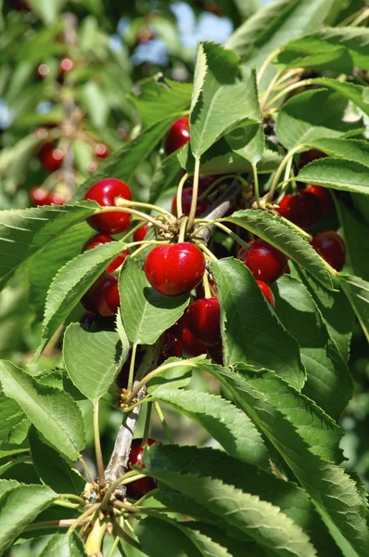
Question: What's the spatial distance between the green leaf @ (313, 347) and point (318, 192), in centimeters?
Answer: Straight line: 8.4 cm.

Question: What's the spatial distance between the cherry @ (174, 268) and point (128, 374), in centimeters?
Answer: Straight line: 4.9 cm.

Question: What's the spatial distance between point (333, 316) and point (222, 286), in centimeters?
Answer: Straight line: 7.5 cm.

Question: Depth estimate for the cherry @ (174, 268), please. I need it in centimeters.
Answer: Depth: 38.1 cm.

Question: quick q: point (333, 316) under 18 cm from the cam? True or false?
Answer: False

